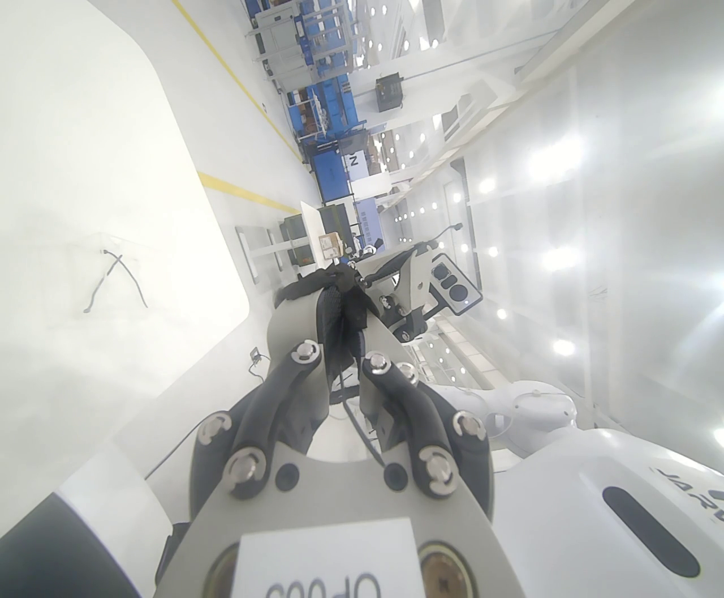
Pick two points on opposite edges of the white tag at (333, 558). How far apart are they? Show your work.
True size ≈ 3.5 cm
Edges: (238, 558), (417, 558)
Size in pixels = 417 - 238 = 179 px
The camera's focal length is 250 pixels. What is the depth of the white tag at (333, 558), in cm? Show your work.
Distance = focal length * true size / size in pixels = 250 * 3.5 / 179 = 4.9 cm
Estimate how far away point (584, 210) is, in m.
3.321
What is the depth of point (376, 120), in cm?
499.8
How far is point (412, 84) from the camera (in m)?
4.483
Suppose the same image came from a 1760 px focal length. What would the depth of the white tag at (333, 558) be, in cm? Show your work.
Distance = focal length * true size / size in pixels = 1760 * 3.5 / 179 = 34.4 cm
